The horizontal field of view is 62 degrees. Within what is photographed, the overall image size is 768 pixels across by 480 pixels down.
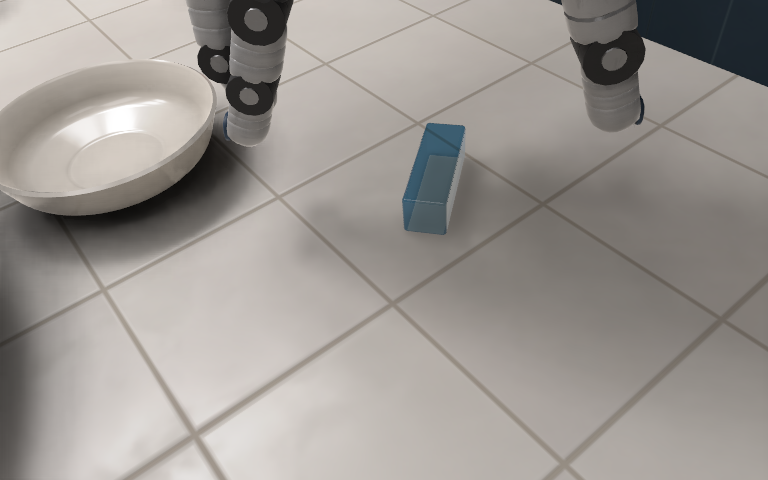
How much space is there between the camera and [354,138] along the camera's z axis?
15.07 inches

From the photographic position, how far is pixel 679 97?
38.9 centimetres

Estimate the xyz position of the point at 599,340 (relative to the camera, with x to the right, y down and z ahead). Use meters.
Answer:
(0.091, 0.042, 0.269)

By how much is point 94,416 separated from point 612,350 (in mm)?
215

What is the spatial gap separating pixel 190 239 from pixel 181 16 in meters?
0.269

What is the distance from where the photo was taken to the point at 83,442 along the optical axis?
0.252 meters

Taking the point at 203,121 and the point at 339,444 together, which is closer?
the point at 339,444

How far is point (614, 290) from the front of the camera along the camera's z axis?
287 mm

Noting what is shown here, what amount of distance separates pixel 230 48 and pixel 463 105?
180mm

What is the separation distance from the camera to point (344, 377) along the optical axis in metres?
0.265

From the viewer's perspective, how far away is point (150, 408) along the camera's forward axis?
10.28 inches

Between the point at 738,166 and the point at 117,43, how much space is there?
438mm

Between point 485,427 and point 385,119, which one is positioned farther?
point 385,119

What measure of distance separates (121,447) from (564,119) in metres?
0.292

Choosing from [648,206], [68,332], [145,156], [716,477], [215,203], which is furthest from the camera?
[145,156]

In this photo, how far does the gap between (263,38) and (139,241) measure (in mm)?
141

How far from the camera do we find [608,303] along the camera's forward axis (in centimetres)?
28.2

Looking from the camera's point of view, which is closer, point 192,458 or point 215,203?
point 192,458

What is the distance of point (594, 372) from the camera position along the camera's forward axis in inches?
10.16

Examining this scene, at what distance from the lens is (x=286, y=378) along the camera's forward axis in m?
0.267

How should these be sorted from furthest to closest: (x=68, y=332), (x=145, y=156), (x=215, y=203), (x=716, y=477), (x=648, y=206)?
(x=145, y=156) > (x=215, y=203) > (x=648, y=206) > (x=68, y=332) > (x=716, y=477)

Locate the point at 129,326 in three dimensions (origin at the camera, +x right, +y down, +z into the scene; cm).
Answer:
(-11.7, 4.0, 29.2)

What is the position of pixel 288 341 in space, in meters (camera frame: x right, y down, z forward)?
(-0.042, 0.045, 0.280)
